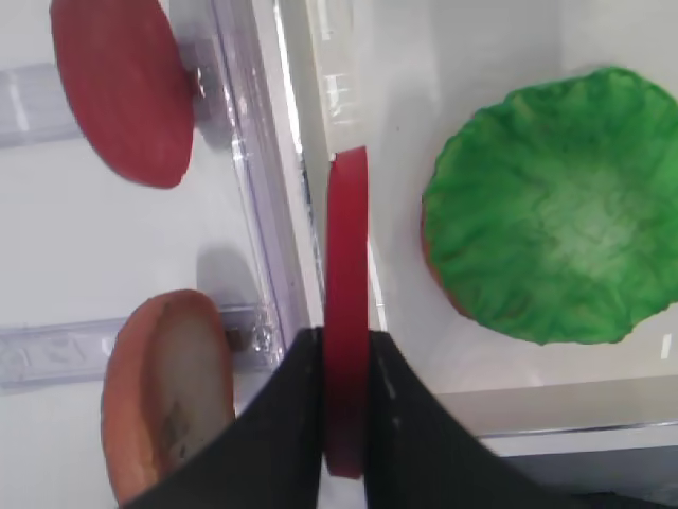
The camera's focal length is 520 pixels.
| farther of point column 394, row 358 and point column 527, row 353 | point column 527, row 353 |
| point column 28, row 328 depth (from camera) | 0.272 m |
| less depth (point column 378, row 150 vs point column 268, row 392) | point column 268, row 392 |
| point column 296, row 178 distance to camera | 0.239 m |
| range point column 527, row 353 to point column 296, row 178 | 0.145 m |
| point column 407, row 357 camera distance | 0.268 m |
| point column 28, row 328 ↔ point column 378, row 150 distance | 0.203 m |
